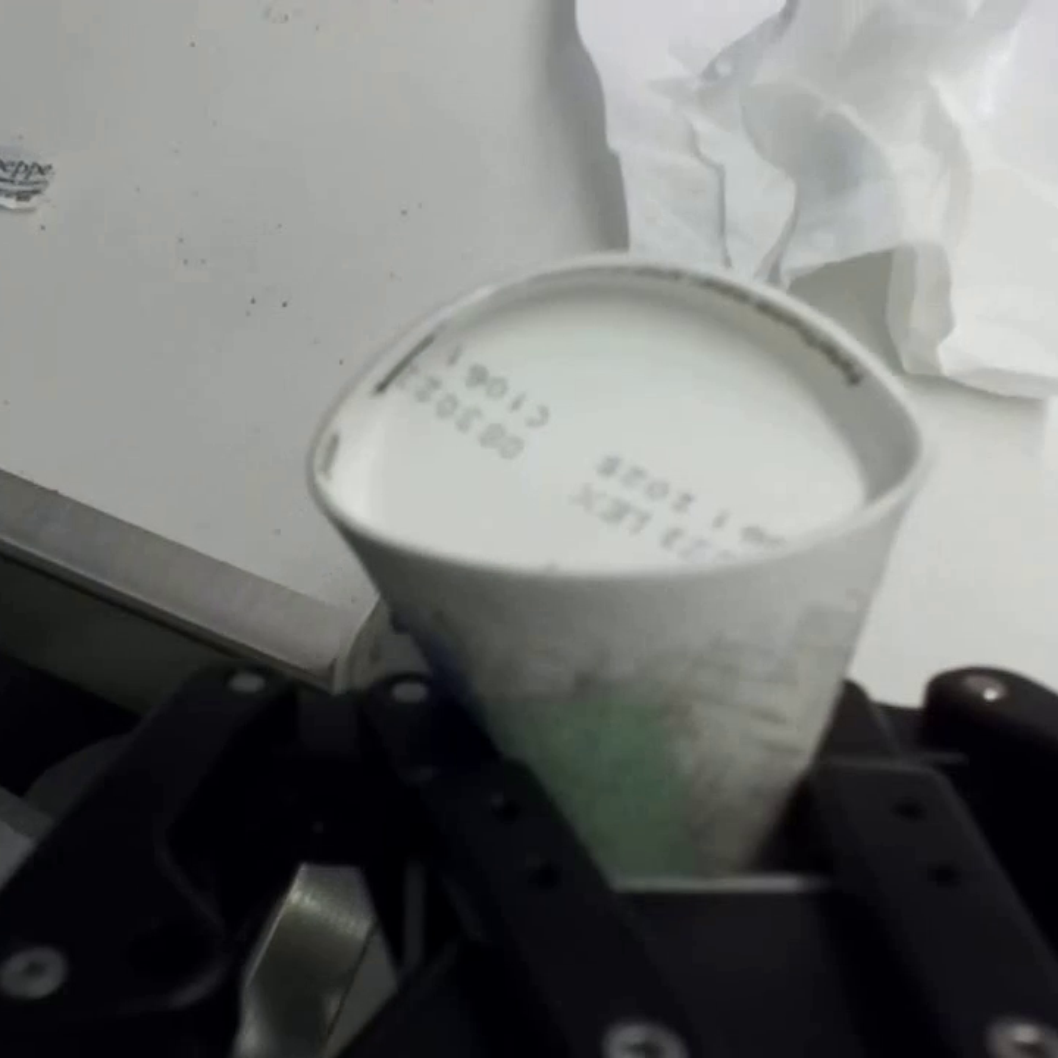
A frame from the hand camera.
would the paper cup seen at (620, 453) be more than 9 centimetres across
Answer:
No.
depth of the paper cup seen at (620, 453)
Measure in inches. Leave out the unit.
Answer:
4.9
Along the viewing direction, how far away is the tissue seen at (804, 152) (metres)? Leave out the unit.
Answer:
0.278
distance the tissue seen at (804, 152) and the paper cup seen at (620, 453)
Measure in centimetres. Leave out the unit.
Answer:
19.7
